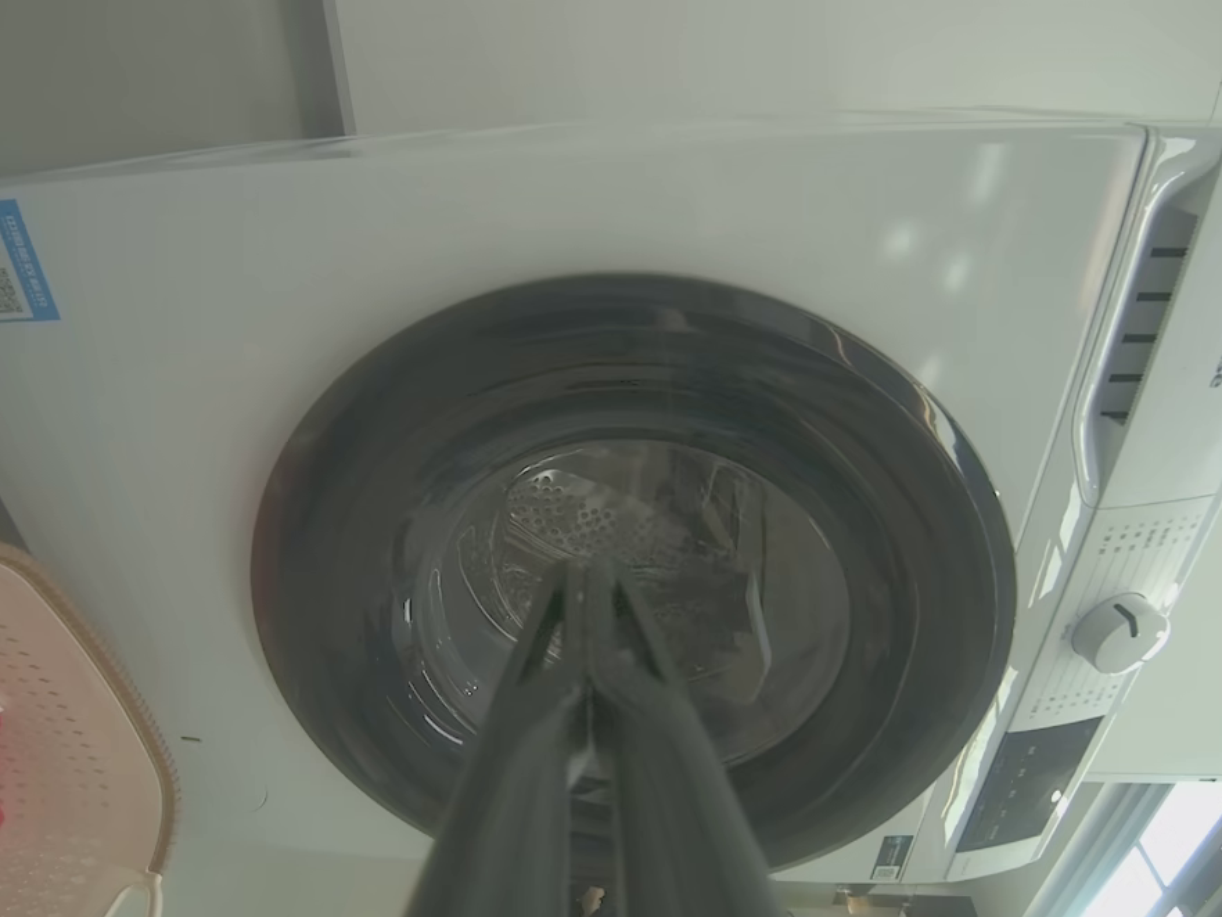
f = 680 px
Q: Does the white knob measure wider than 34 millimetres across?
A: Yes.
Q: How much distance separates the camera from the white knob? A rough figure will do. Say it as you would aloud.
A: Four hundred sixty millimetres.
